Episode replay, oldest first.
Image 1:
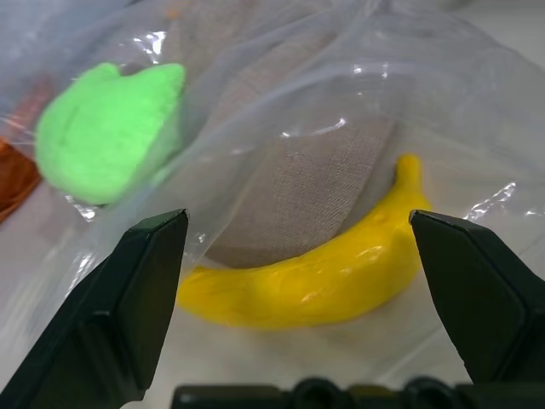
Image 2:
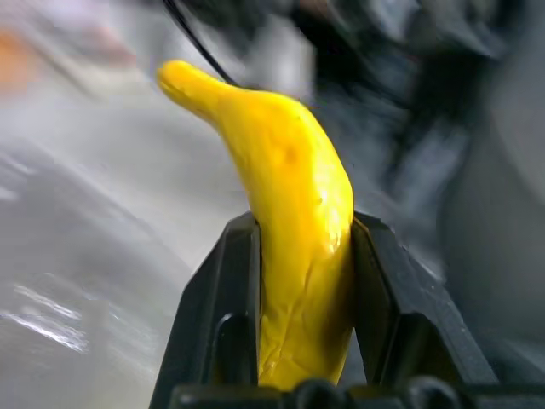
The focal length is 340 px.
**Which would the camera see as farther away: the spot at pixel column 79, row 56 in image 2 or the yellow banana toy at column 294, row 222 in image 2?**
The spot at pixel column 79, row 56 in image 2.

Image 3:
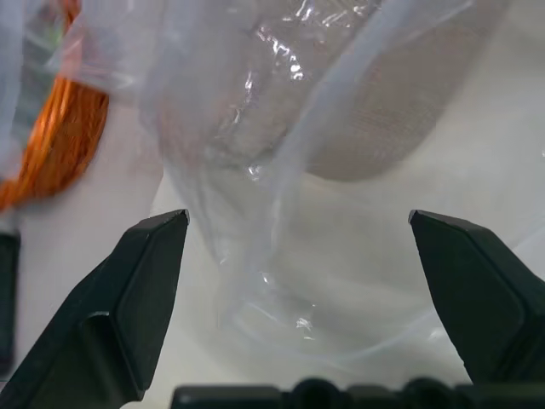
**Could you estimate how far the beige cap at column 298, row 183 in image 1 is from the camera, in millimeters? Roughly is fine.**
153 millimeters.

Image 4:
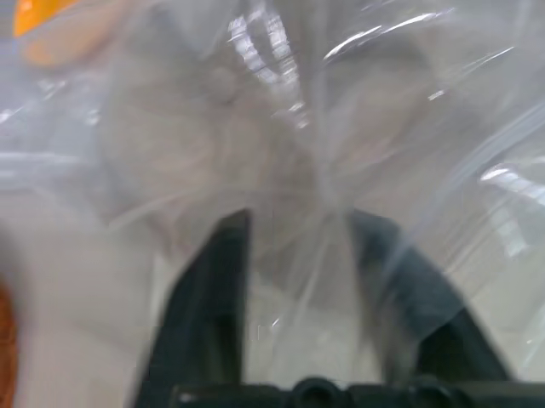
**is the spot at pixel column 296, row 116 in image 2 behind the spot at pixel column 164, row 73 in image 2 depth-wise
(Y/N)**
N.

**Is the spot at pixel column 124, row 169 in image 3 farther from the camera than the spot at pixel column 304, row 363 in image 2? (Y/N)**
Y.

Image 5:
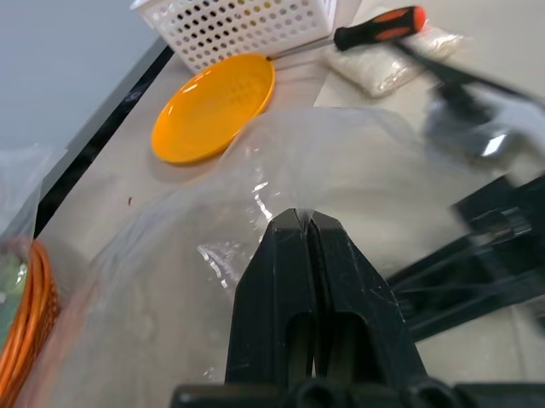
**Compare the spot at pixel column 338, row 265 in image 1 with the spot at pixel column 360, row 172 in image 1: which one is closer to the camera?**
The spot at pixel column 338, row 265 in image 1.

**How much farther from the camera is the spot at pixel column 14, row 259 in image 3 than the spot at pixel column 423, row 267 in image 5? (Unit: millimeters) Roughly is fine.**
276 millimeters.

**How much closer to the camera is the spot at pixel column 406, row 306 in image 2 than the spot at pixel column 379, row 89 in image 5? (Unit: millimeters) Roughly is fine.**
245 millimeters.

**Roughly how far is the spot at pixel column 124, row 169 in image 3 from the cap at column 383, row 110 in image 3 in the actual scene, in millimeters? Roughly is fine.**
260 millimeters.

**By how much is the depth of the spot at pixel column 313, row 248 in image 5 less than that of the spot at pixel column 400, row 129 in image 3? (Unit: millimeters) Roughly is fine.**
104 millimeters.

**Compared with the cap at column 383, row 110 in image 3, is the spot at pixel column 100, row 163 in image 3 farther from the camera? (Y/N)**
Y.

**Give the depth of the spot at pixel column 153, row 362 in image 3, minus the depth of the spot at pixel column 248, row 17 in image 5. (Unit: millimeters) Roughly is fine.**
-333 millimeters.

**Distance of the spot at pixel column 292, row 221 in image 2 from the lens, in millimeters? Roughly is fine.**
75 millimeters.

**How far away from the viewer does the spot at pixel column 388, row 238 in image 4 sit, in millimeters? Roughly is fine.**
81 millimeters.

